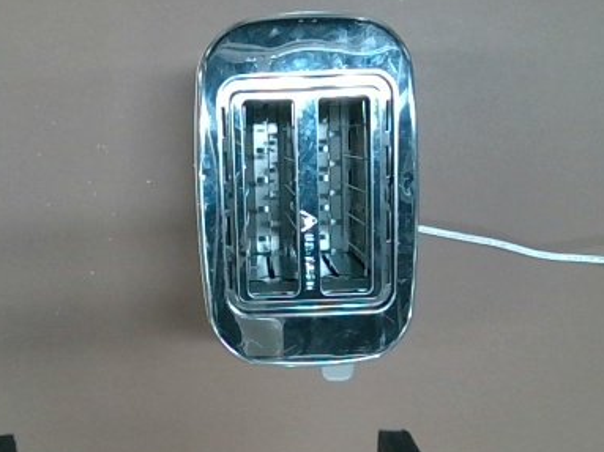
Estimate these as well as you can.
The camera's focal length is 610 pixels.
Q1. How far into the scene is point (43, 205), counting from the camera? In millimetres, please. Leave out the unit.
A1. 586

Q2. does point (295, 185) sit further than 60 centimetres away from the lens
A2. no

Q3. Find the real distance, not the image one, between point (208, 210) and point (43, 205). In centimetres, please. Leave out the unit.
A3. 25.5

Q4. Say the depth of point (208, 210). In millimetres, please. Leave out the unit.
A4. 419

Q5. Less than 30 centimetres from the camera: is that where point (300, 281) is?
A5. no

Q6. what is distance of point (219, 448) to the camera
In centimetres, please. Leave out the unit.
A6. 63.6

